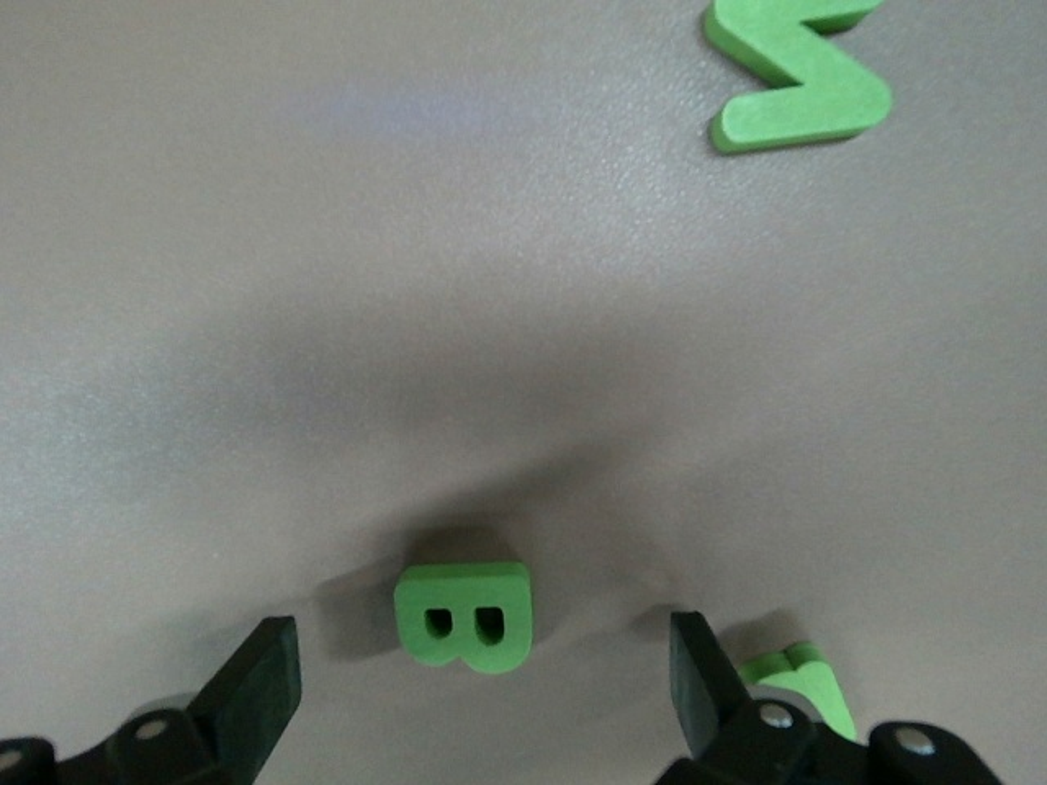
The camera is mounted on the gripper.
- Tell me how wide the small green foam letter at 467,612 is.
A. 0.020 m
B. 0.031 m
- B.
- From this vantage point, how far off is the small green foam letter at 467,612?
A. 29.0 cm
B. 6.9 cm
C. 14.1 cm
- C.
